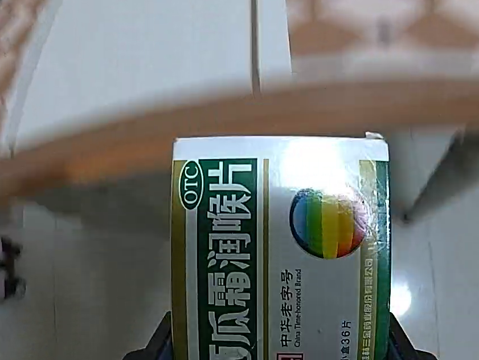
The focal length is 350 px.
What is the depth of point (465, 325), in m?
0.782
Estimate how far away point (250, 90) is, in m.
0.179
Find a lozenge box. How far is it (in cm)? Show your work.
Pixel: (281, 279)
Edge pixels: (171, 286), (389, 284)
Size in pixels = sqrt((389 - 171)^2 + (286 - 284)^2) = 218 px
Real size: about 5.9 cm
Depth = focal length * real size / size in pixels = 350 * 5.9 / 218 = 9.5 cm
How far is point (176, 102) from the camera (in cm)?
18.8
